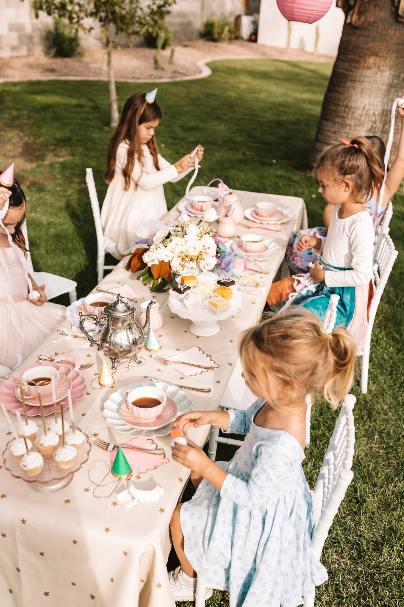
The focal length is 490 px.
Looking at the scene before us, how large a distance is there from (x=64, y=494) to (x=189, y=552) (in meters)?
0.66

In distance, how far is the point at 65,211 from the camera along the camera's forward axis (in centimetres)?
687

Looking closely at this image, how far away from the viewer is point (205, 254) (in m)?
2.85

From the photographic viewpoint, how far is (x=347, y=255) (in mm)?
3319

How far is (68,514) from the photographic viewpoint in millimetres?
1613

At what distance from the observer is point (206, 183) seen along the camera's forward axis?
25.0 feet

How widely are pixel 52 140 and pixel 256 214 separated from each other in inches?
268

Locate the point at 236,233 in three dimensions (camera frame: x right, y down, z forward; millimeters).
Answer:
(274, -549, 3835)

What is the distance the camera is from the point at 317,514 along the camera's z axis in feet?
6.85

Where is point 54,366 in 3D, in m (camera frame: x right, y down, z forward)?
(-0.70, 0.30, 2.29)

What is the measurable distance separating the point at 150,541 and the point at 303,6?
3133 mm

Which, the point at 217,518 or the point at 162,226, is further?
the point at 162,226

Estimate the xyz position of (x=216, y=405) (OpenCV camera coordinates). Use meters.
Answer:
(0.07, 0.45, 2.16)

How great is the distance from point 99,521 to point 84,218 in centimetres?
557

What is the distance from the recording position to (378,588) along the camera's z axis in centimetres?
254

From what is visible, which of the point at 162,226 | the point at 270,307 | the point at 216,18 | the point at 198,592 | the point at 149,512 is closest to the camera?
the point at 149,512

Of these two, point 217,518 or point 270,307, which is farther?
point 270,307

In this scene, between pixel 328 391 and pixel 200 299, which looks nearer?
pixel 328 391

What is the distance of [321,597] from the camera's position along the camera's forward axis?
98.0 inches

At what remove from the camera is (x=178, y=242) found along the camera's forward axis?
281 cm

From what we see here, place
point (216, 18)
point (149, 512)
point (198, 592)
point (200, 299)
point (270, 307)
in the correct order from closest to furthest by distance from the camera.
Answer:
point (149, 512) → point (198, 592) → point (200, 299) → point (270, 307) → point (216, 18)

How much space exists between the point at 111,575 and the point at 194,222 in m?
2.83

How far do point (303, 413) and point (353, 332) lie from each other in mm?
1791
